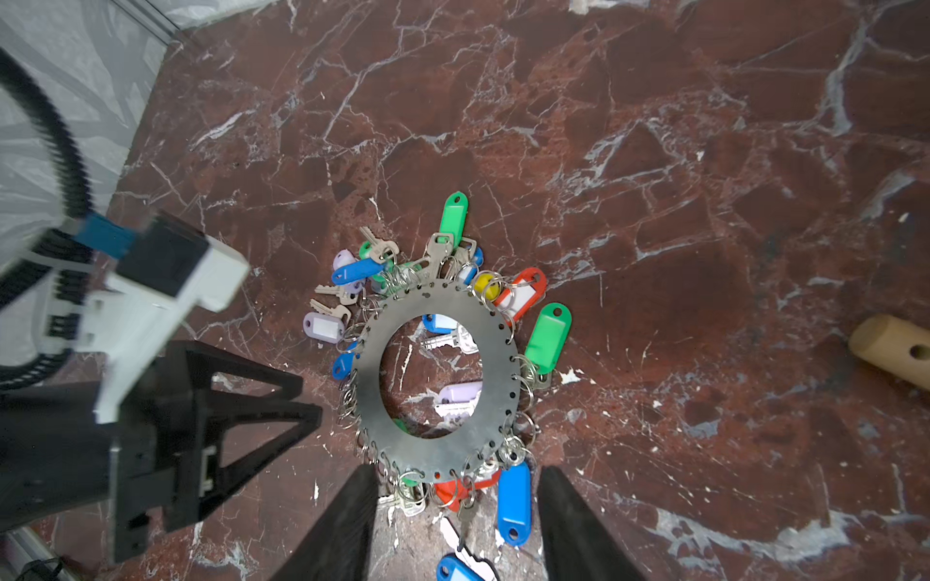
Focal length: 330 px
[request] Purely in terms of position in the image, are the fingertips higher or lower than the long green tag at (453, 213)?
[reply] Lower
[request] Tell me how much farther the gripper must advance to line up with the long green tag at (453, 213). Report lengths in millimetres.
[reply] ~211 millimetres
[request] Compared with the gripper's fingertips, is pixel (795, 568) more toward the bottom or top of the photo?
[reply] Bottom
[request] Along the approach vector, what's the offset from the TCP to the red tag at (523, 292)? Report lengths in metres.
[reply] ~0.153 metres
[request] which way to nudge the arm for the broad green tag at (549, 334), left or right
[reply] Right
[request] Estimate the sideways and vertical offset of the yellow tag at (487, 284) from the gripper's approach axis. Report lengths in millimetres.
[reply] Right 29 millimetres, down 21 millimetres
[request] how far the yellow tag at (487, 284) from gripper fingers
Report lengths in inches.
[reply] ~6.7 inches
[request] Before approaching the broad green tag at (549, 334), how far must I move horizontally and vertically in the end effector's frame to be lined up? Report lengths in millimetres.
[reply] Right 70 millimetres, down 41 millimetres
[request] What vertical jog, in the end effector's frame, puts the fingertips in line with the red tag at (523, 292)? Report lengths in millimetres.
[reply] Down 20 millimetres
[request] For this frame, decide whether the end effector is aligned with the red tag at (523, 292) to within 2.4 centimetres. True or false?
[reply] False
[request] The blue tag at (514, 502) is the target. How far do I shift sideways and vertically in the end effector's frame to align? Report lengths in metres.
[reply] Right 0.042 metres, down 0.122 metres
